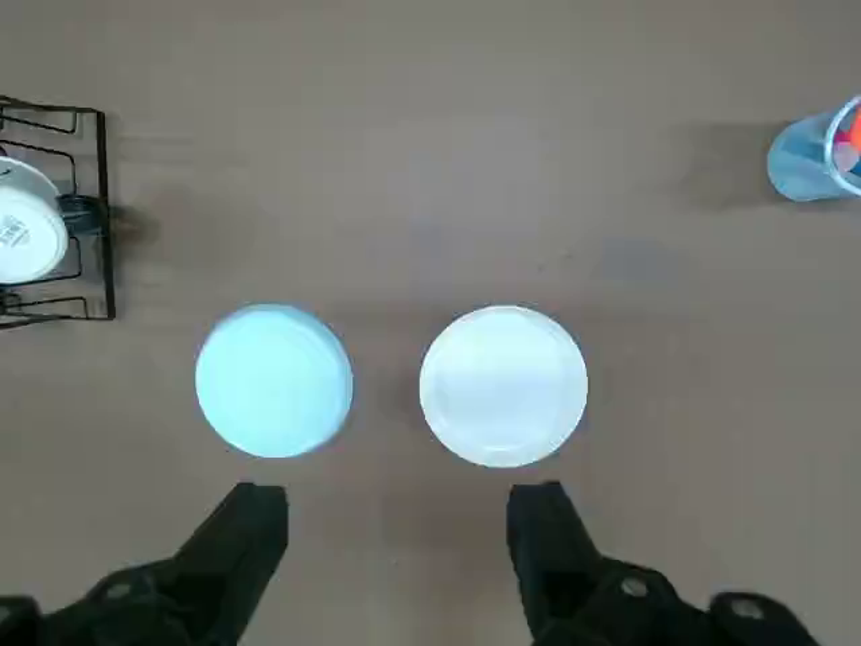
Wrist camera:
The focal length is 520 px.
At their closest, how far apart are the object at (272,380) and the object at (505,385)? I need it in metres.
About 0.078 meters
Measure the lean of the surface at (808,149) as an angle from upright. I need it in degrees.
About 4 deg
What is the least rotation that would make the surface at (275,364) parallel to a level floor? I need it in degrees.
About 8 deg
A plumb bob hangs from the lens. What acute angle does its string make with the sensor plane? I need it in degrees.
About 80 deg
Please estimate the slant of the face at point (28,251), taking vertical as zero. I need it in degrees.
About 46 deg
